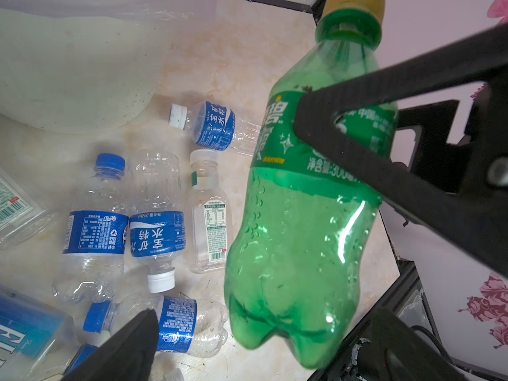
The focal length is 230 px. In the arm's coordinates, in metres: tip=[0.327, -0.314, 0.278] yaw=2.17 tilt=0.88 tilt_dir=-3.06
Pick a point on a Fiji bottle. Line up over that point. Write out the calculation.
Fiji bottle: at (0, 338)
Where the gripper would land: (258, 323)
Error right in the picture ≈ -0.133 m
Error up in the picture ≈ -0.033 m
Picture right, in the arm's axes = (cos(yaw), sin(yaw)) = (cos(2.17), sin(2.17)) = (-0.564, 0.826)
Picture up, in the arm's axes = (-sin(yaw), cos(yaw)) = (-0.826, -0.564)
Move = error right × picture right + error up × picture up = -0.133 × (-0.564, 0.826) + (-0.033) × (-0.826, -0.564) = (0.102, -0.091) m
Goal = tip + move = (0.327, -0.314) + (0.102, -0.091) = (0.429, -0.405) m
Distance to move = √(0.102² + (-0.091)²) = 0.137 m
Lined up before moving (within 0.02 m)? 0.137 ≥ 0.02, so no
